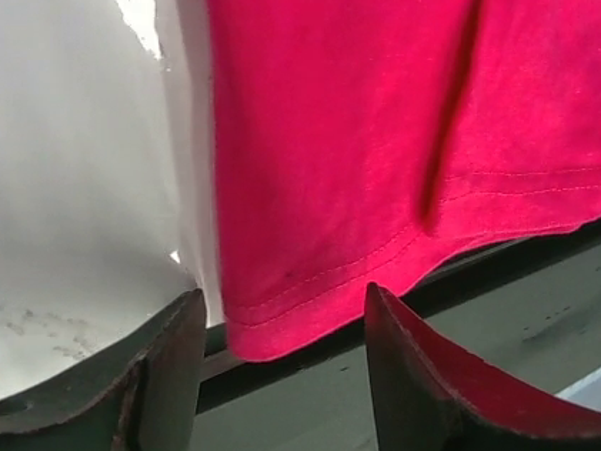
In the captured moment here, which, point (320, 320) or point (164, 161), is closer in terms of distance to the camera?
point (164, 161)

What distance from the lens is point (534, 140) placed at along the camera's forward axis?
17.8cm

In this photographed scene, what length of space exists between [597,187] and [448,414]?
0.523 feet

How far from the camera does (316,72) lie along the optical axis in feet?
0.410

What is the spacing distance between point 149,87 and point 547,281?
0.684 feet

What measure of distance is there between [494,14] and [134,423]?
0.126 meters

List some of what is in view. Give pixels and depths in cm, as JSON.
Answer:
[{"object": "t-shirt", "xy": [391, 103], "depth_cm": 14.4}]

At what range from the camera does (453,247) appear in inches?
7.17

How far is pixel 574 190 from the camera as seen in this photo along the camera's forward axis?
197mm

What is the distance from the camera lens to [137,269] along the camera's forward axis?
135 millimetres

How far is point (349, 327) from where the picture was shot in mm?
199

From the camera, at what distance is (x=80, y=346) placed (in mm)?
137

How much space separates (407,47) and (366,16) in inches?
0.64

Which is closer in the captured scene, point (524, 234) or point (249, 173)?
point (249, 173)

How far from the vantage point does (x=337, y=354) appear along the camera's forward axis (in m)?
0.196

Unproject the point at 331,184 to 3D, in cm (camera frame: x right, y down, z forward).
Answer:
(0.8, -1.0, 14.1)

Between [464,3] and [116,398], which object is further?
[464,3]

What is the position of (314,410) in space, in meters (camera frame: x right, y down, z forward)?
(0.005, 0.067, 0.203)
